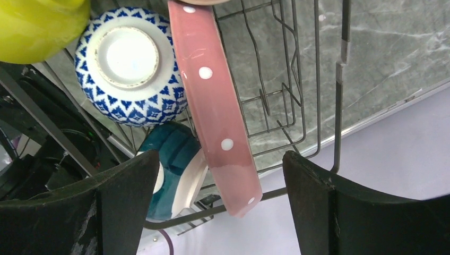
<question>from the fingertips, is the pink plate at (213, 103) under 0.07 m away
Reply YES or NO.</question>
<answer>YES</answer>
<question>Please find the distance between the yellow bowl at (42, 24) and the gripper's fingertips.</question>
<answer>I'd put it at 0.147 m.</answer>
